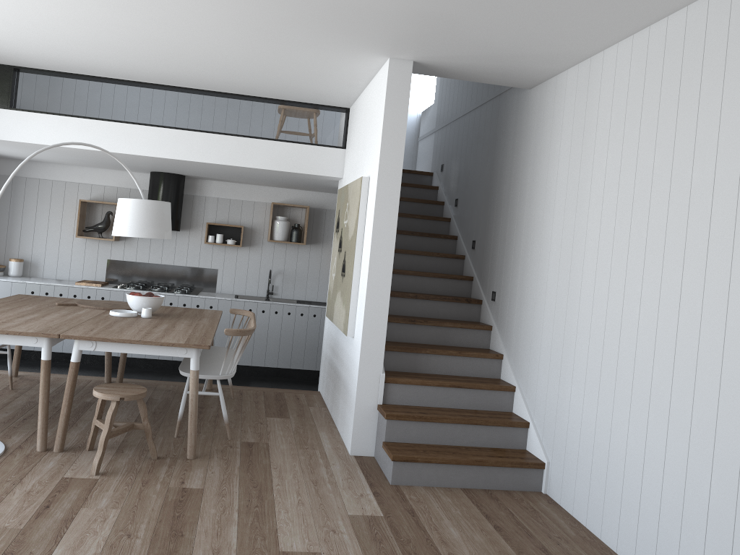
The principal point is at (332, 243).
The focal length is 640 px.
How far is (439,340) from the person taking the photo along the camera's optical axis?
5.21 metres

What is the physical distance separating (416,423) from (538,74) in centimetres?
262

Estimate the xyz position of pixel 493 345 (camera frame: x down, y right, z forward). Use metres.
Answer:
(0.83, 1.31, 5.20)

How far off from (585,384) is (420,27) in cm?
237

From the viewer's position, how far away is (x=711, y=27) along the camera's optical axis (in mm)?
3039

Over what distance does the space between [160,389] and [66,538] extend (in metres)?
2.98

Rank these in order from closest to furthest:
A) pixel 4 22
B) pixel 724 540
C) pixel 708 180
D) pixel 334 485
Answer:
pixel 724 540, pixel 708 180, pixel 334 485, pixel 4 22

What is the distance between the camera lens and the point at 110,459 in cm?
400

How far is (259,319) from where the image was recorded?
7526 mm

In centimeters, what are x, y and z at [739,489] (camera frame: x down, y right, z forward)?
(100, 166, 260)

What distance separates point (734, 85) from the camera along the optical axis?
2.85 m

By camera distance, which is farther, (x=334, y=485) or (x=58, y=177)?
(x=58, y=177)

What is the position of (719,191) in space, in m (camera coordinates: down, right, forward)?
(-0.24, 1.74, 2.88)

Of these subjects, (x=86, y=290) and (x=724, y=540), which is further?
(x=86, y=290)

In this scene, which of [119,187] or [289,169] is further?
[119,187]

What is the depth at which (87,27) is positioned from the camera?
454 cm

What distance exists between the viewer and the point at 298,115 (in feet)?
20.7

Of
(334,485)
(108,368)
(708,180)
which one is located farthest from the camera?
(108,368)

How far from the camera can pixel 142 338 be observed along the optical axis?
163 inches

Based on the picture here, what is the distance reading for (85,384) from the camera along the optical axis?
580cm

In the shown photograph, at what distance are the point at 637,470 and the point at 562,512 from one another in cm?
78

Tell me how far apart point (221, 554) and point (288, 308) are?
4680mm

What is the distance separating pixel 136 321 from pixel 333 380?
1.79m
